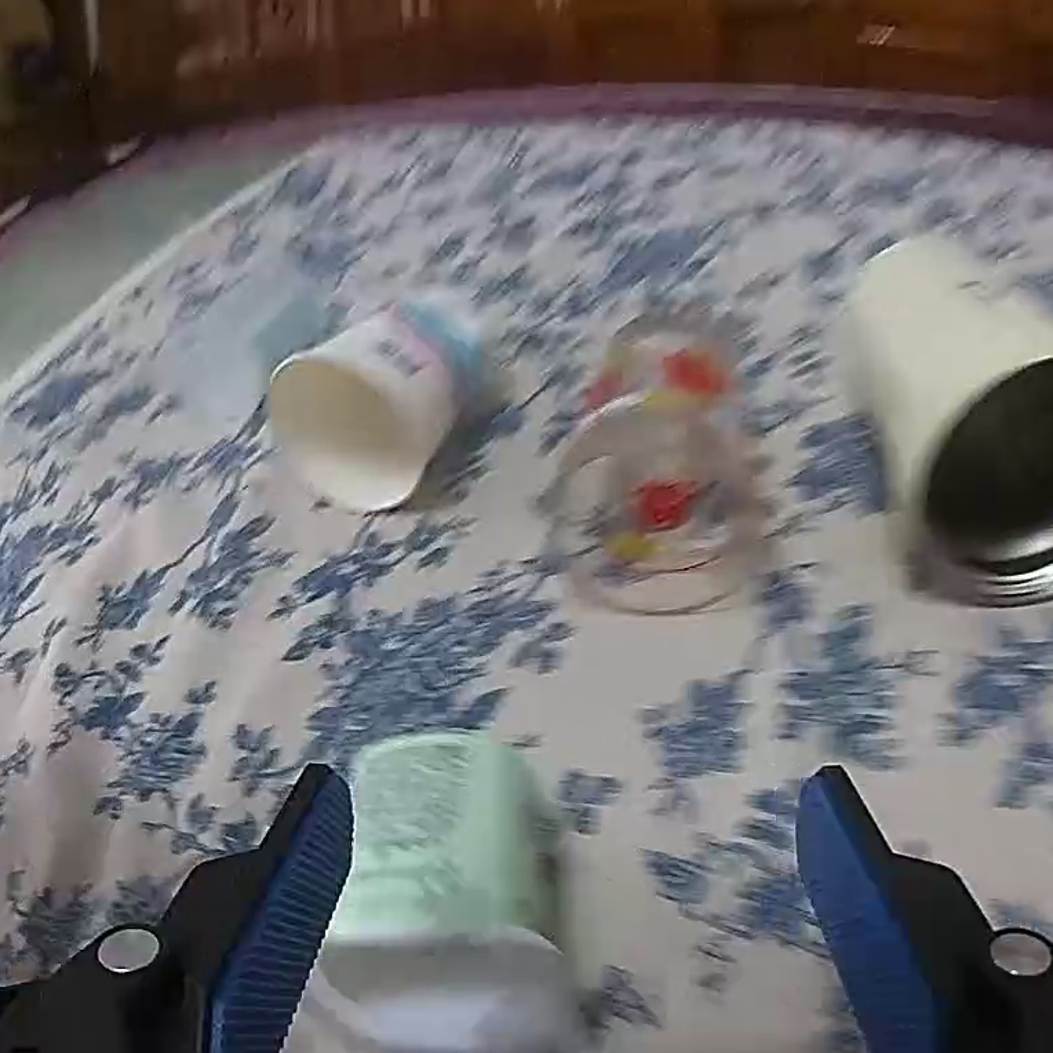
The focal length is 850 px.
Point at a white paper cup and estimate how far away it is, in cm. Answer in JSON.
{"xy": [360, 410], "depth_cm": 30.9}
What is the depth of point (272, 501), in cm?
34.7
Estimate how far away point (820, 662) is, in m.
0.254
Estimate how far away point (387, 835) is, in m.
0.174
